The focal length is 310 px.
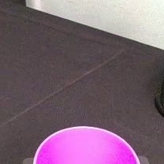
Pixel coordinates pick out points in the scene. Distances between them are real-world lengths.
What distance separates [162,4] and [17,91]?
0.50m

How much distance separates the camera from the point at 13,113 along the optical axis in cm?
33.5

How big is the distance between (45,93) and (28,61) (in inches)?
3.37

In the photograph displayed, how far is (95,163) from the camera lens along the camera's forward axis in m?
0.17

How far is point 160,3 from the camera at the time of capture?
0.74 meters

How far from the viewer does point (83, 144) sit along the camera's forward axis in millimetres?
167

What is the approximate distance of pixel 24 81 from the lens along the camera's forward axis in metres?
0.39

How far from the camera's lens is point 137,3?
0.79 metres

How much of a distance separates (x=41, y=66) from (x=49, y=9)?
66.1cm

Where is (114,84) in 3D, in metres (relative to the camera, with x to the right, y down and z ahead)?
(0.039, 0.003, 0.385)

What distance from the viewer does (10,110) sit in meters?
0.34

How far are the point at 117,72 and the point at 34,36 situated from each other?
0.17m

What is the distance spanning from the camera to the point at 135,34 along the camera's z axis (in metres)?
0.84

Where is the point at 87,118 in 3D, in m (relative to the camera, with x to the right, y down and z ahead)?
(0.005, 0.038, 0.328)

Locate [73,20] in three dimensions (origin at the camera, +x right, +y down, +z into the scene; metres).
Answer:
(-0.027, -0.197, 0.982)

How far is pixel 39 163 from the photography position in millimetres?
158
